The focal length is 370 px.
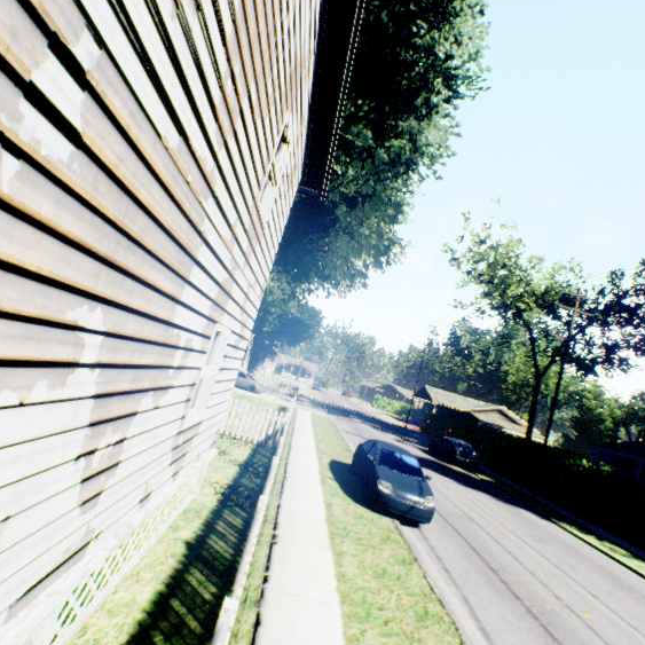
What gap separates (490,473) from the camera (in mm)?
25160

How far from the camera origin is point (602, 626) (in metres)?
7.18

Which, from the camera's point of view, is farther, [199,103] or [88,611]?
[88,611]

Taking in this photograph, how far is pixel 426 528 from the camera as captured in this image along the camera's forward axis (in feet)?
33.1

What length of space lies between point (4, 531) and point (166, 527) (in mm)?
4741

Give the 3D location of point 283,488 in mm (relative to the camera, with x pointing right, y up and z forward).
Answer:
(-1042, -4478, 9688)

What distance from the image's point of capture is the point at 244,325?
748 centimetres

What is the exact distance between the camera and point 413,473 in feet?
36.5

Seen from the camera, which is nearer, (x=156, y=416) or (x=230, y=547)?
(x=156, y=416)

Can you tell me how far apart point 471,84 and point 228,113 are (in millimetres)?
17539

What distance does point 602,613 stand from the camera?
778 cm

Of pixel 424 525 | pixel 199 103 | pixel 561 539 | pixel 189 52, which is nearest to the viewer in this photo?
pixel 189 52

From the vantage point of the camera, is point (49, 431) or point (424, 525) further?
point (424, 525)

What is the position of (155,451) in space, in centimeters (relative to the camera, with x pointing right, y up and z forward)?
(-199, -155, 433)

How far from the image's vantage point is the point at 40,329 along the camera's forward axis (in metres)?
1.99

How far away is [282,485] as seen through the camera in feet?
32.6

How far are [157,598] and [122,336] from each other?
12.5ft

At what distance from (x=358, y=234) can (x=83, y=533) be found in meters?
14.0

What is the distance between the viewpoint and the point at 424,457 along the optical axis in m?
24.2

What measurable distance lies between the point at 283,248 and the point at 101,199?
58.8 ft

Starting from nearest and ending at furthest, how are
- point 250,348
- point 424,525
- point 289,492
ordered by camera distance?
point 289,492
point 424,525
point 250,348

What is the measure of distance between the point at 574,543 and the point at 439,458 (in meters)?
12.9

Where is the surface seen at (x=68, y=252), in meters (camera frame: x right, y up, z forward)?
(-1.38, 0.38, 2.03)
